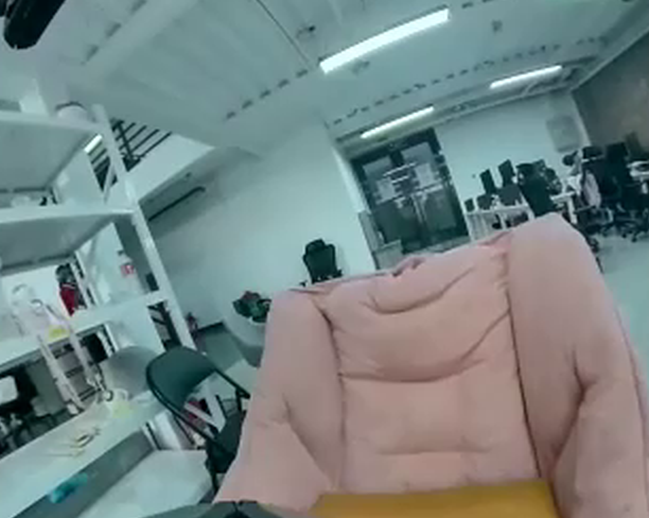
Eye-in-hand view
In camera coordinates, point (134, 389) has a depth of 113.0 cm.
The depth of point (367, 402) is 60.7 cm.
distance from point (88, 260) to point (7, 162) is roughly 65.5 cm
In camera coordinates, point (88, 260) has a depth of 145.4 cm.
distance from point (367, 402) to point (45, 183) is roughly 193.5 cm
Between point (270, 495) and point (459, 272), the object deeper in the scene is point (459, 272).
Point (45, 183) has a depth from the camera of 139.0 cm.
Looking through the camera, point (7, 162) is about 101.9 cm away.
